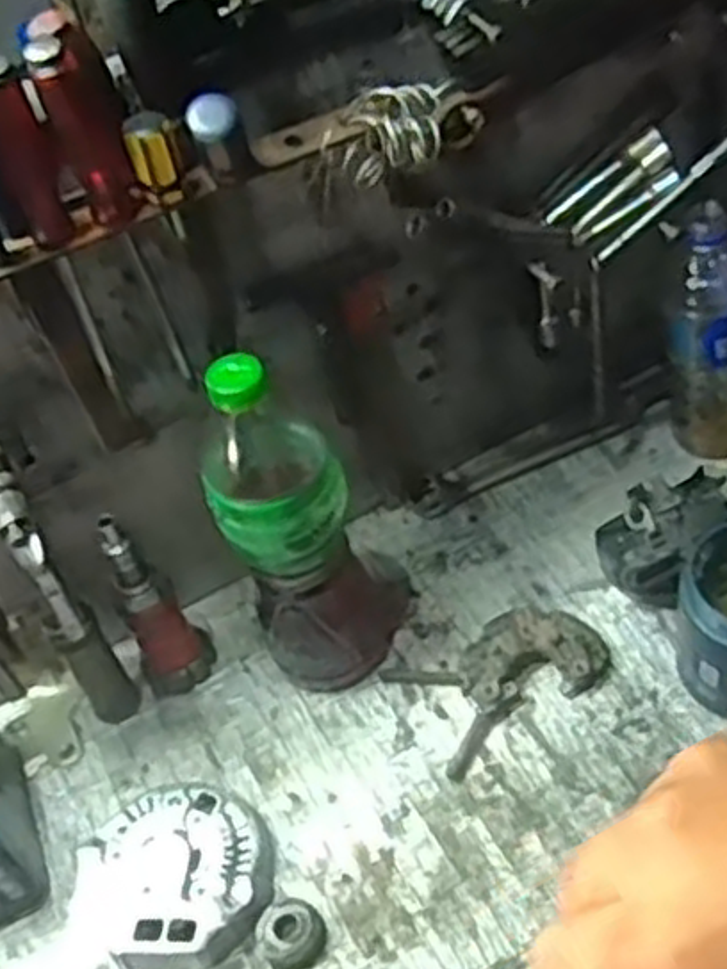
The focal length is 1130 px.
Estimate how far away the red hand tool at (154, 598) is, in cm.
75.0
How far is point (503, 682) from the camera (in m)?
0.747
